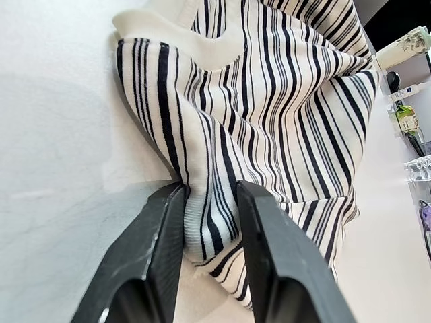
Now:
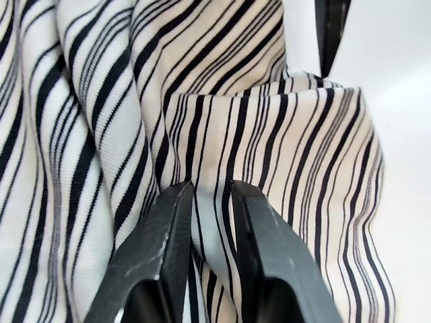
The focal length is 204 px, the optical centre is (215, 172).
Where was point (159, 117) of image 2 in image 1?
moved
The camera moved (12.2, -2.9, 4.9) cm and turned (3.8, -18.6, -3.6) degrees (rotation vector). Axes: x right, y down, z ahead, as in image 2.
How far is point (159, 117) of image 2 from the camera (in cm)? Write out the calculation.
Same point in image 1: it moved, so can't triangulate
Estimated depth ≈ 9.5 cm
